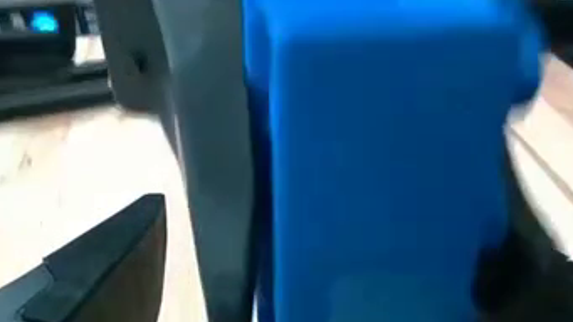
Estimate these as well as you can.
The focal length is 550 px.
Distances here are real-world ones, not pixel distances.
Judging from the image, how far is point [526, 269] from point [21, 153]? about 50.2cm
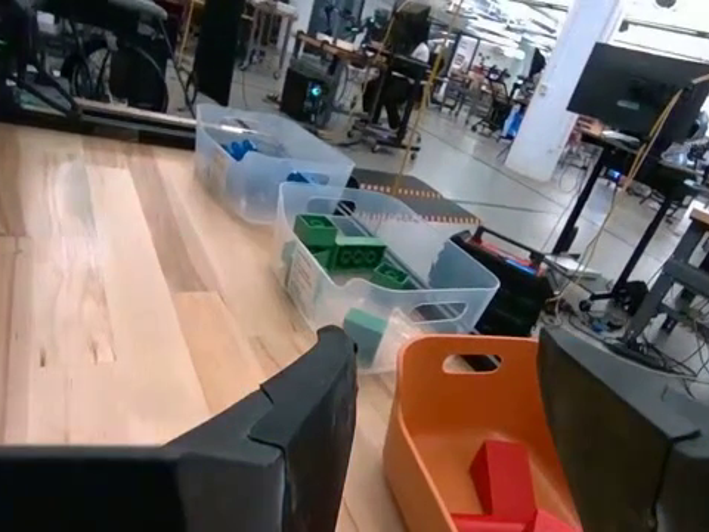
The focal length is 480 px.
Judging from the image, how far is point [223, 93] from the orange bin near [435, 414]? about 392.8cm
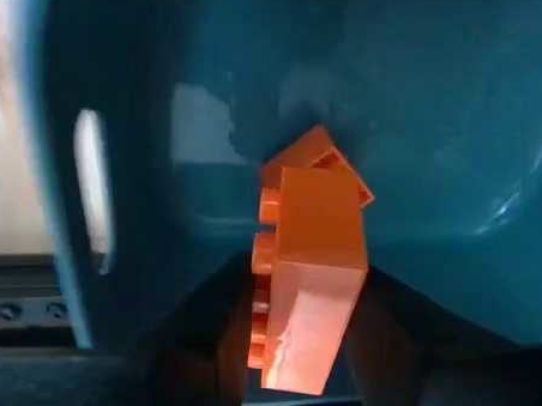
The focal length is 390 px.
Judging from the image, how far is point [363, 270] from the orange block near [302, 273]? about 1.3cm
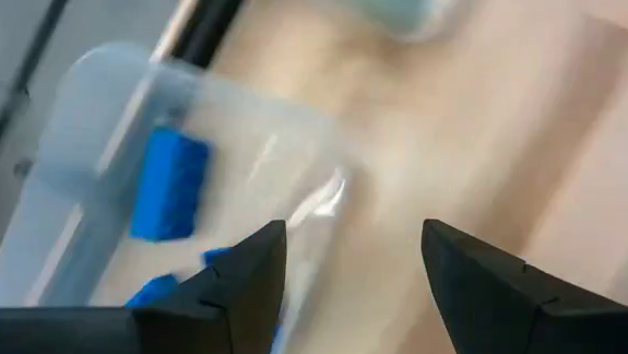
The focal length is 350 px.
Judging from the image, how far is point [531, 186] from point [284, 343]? about 17.1cm
